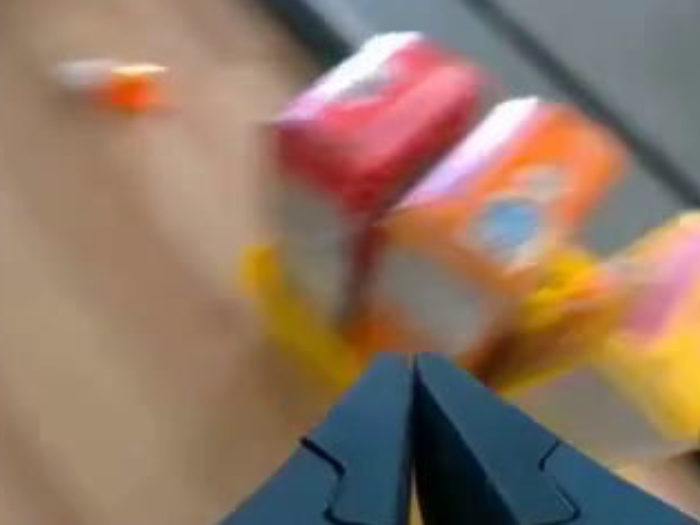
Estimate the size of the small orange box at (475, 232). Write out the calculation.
True span ≈ 8.9 cm
Opposite edges: (403, 332), (567, 108)
Span in the image = √((567 - 403)² + (332 - 108)²) = 278 px
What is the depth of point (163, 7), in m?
0.421
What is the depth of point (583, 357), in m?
0.212
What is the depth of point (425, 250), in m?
0.207
